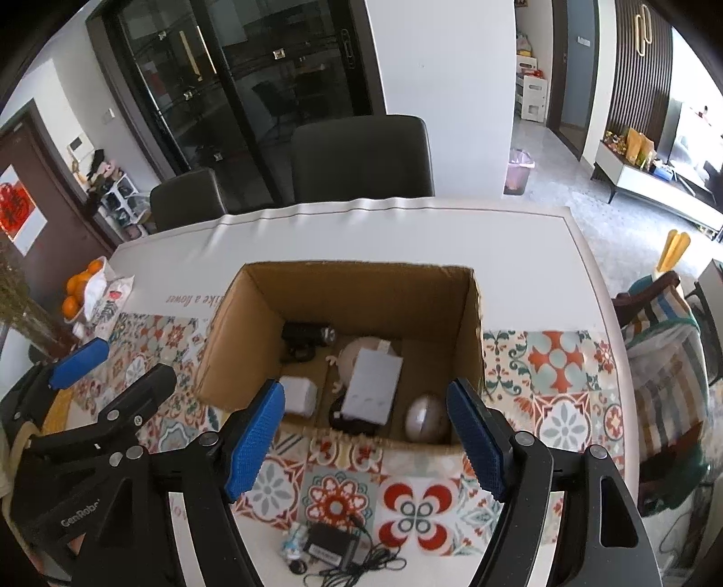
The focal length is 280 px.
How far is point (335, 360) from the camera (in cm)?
34.2
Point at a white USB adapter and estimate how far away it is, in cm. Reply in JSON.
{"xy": [373, 384], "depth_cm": 28.9}
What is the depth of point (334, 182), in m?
0.682
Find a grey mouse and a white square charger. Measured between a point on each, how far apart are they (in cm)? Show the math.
Grey mouse: pixel (424, 417), depth ≈ 27.3 cm
White square charger: pixel (298, 394), depth ≈ 30.3 cm
Difference across the image ≈ 14.0 cm
Depth difference = 30.3 - 27.3 = 3.0 cm
Straight-line distance = √(difference across the image² + depth difference²) = √(14.0² + 3.0²) = 14.3 cm
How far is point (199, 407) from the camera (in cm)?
35.7
